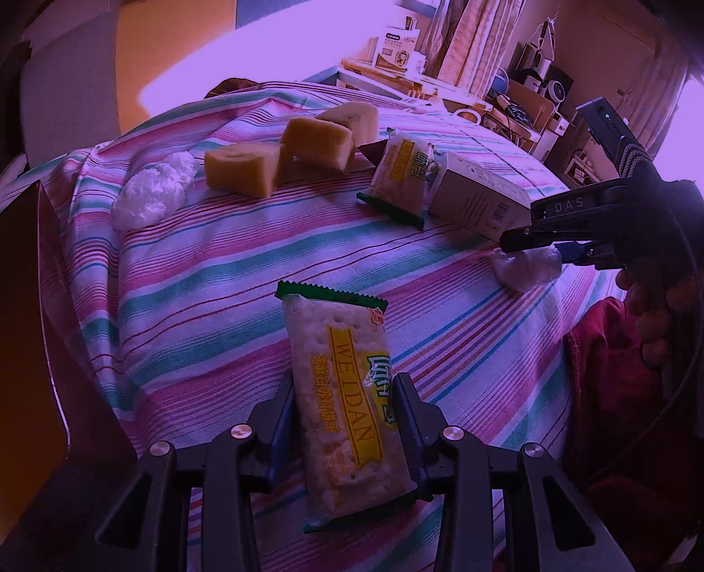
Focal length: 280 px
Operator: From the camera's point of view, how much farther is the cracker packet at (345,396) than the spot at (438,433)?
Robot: roughly 2.6 cm
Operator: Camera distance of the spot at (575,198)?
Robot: roughly 11.8 cm
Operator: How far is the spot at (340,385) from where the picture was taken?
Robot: roughly 10.3 cm
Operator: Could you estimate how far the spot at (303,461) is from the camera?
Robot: roughly 9.2 cm
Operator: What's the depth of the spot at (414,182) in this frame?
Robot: roughly 23.0 cm
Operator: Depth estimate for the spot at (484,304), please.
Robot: roughly 18.8 cm
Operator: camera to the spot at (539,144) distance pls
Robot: roughly 161.1 cm
